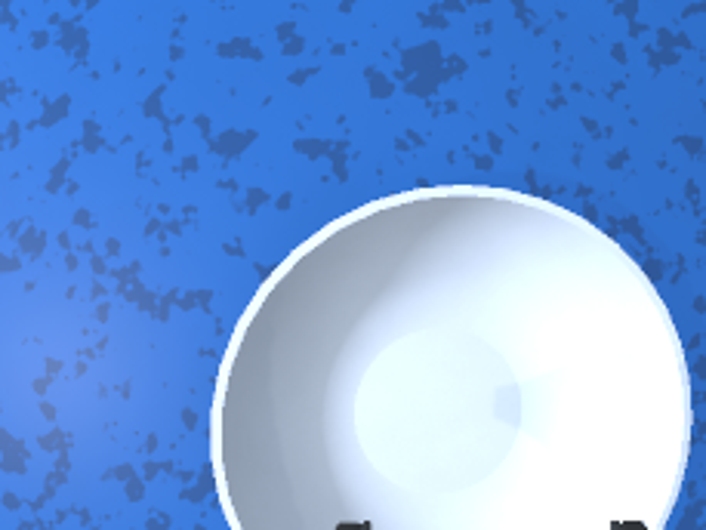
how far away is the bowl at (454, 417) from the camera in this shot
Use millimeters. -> 251
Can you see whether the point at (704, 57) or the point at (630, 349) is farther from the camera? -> point at (704, 57)
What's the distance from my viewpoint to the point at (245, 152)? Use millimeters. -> 251
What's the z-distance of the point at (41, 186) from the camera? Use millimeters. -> 246
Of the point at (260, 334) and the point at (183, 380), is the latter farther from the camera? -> yes
